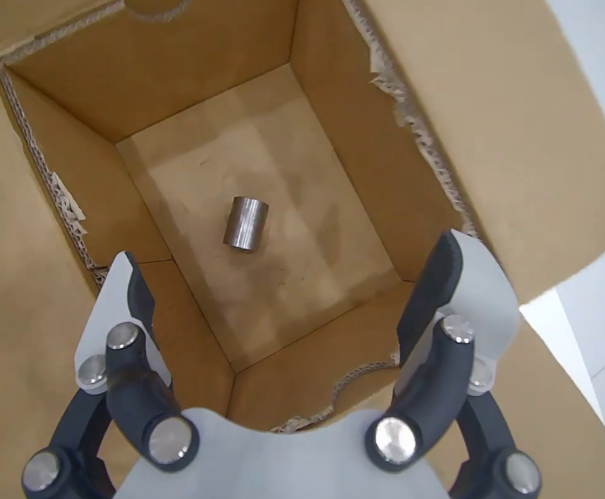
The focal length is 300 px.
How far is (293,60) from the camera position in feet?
1.036

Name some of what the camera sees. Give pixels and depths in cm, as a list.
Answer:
- box (468, 98): 18.8 cm
- single short metal cylinder (246, 222): 29.5 cm

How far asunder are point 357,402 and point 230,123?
0.289 meters

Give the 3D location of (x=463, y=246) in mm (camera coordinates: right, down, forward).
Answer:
(49, 0, 91)

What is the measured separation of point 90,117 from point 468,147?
31.1 centimetres

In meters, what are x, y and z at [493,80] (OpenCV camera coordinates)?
(0.129, -0.112, 0.188)

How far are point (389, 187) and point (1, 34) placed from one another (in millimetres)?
294

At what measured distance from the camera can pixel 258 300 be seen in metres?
0.333

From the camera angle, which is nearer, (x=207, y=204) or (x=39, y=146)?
(x=39, y=146)

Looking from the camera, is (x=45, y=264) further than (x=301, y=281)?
No

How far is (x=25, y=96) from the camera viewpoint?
0.178 m

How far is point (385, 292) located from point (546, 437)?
18.6 cm

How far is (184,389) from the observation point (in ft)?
0.701

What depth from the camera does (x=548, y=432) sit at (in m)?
0.170

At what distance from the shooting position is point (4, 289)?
0.158 meters

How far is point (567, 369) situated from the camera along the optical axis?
0.392m

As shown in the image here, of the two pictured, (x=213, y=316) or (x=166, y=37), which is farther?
(x=213, y=316)

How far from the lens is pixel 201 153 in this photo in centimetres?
32.1
